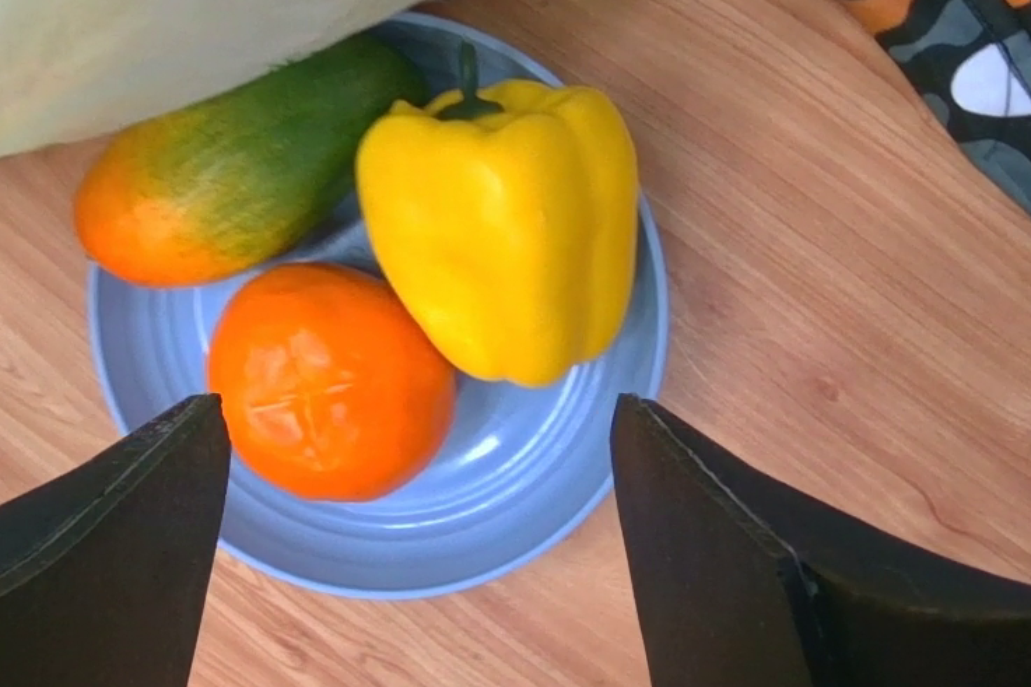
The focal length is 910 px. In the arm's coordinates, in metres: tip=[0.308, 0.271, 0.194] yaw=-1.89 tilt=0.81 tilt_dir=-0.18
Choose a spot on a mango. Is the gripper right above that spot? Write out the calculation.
Mango: pixel (241, 168)
Going straight down, the gripper lands at: (477, 335)
Offset right in the image: about -0.070 m
Offset up in the image: about 0.050 m
Image right, in the arm's axes = (cos(yaw), sin(yaw)) = (cos(-1.89), sin(-1.89)) = (-0.314, -0.949)
Image up, in the arm's axes = (-sin(yaw), cos(yaw)) = (0.949, -0.314)
Move = offset right * image right + offset up * image up = -0.070 * (-0.314, -0.949) + 0.050 * (0.949, -0.314) = (0.069, 0.051) m
Goal = tip + move = (0.308, 0.271) + (0.069, 0.051) = (0.377, 0.322) m
Length of the move = sqrt(0.069^2 + 0.051^2) = 0.086 m
Lined up (within 0.02 m)? 0.086 >= 0.02, so no
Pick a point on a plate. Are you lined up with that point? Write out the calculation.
Plate: pixel (525, 503)
Going straight down, the gripper lands at: (477, 335)
Offset right in the image: about 0.013 m
Offset up in the image: about -0.065 m
Image right, in the arm's axes = (cos(yaw), sin(yaw)) = (cos(-1.89), sin(-1.89)) = (-0.314, -0.949)
Image up, in the arm's axes = (-sin(yaw), cos(yaw)) = (0.949, -0.314)
Move = offset right * image right + offset up * image up = 0.013 * (-0.314, -0.949) + (-0.065) * (0.949, -0.314) = (-0.066, 0.008) m
Goal = tip + move = (0.308, 0.271) + (-0.066, 0.008) = (0.242, 0.279) m
Length of the move = sqrt((-0.066)^2 + 0.008^2) = 0.066 m
Lined up (within 0.02 m)? 0.066 >= 0.02, so no
